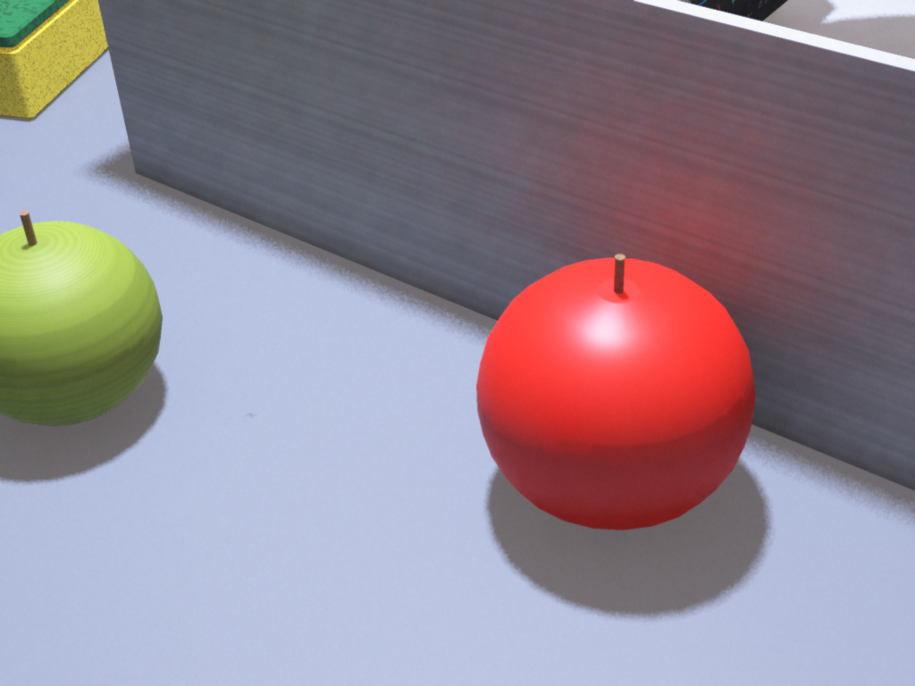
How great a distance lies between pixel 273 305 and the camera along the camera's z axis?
0.44 meters

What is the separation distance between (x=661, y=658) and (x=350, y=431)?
11.7 cm

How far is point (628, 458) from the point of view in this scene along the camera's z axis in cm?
31.8

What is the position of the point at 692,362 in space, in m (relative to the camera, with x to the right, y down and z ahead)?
(0.056, 0.005, 0.320)

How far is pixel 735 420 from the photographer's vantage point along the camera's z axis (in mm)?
329

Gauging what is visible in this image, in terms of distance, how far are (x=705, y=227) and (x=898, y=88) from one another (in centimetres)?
7.0

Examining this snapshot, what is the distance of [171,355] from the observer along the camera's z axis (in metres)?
0.42

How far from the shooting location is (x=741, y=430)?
0.33m

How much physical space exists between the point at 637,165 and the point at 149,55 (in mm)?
196

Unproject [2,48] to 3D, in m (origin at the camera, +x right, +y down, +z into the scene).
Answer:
(-0.180, -0.117, 0.532)

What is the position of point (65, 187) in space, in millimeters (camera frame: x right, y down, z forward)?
(-148, -59, 508)

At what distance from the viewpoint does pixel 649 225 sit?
37.2 cm

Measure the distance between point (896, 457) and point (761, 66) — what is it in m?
0.12

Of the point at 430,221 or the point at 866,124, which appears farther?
the point at 430,221

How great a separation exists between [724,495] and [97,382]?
0.578 feet

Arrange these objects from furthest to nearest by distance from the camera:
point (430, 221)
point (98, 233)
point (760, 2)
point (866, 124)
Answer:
1. point (760, 2)
2. point (430, 221)
3. point (98, 233)
4. point (866, 124)

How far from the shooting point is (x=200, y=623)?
13.34 inches

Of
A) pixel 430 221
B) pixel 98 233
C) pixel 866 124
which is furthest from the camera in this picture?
pixel 430 221

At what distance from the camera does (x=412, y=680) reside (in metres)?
0.32

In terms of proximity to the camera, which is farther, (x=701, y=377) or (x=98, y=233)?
(x=98, y=233)

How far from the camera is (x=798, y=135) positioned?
0.33 metres

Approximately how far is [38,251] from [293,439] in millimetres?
89

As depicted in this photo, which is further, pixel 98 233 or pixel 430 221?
pixel 430 221
